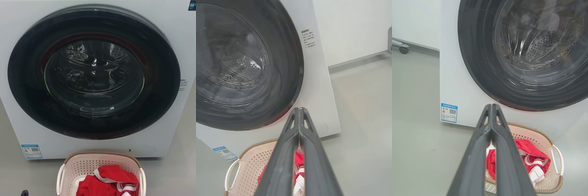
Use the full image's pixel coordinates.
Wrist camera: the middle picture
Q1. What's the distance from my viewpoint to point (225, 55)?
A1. Close to 18.2 inches.

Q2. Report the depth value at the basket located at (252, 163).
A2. 21.9 inches.

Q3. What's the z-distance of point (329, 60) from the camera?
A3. Its depth is about 39.6 inches.

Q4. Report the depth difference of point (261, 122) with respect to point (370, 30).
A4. -16.2 inches.

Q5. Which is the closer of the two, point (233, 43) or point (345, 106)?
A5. Looks like point (233, 43).

